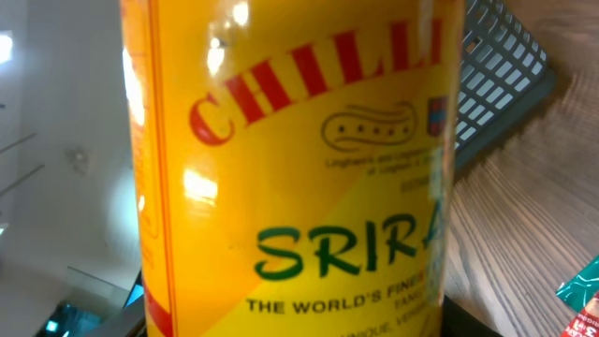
further back: point [128, 311] or point [26, 318] ... point [26, 318]
further back: point [489, 92] or point [120, 165] ... point [120, 165]
further back: point [459, 257] or point [532, 228] ... point [459, 257]
